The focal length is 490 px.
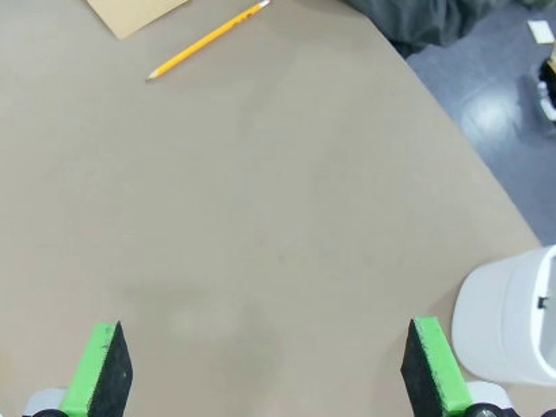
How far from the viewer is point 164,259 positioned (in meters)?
0.46

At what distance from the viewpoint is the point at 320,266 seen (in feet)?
1.62

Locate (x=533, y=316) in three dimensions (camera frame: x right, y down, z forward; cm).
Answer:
(22.1, 9.5, 38.2)

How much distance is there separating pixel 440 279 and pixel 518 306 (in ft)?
0.41

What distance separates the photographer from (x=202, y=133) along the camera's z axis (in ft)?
1.65

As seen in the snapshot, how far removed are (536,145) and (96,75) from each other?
5.739ft

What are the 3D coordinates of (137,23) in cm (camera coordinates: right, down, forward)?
(-15.9, -20.9, 51.7)

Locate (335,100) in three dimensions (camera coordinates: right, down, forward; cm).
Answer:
(6.5, -12.1, 54.6)

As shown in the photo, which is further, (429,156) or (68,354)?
(429,156)

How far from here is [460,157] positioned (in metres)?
0.56

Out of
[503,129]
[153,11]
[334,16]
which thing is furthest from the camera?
[503,129]

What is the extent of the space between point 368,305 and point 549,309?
22.1cm

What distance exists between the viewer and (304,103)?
0.54m

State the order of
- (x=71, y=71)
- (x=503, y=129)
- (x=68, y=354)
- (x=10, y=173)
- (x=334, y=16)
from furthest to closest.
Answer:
(x=503, y=129) → (x=334, y=16) → (x=71, y=71) → (x=10, y=173) → (x=68, y=354)

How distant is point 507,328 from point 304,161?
0.872ft

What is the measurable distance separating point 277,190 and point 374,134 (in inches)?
5.27

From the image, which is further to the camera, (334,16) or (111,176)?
(334,16)

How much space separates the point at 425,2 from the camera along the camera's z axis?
1.838ft

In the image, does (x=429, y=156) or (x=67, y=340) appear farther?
(x=429, y=156)

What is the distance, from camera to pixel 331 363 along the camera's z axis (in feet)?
1.55

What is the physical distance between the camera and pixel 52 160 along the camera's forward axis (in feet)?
1.51

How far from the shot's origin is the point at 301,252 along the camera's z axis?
1.618 ft

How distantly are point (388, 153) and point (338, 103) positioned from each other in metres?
0.08
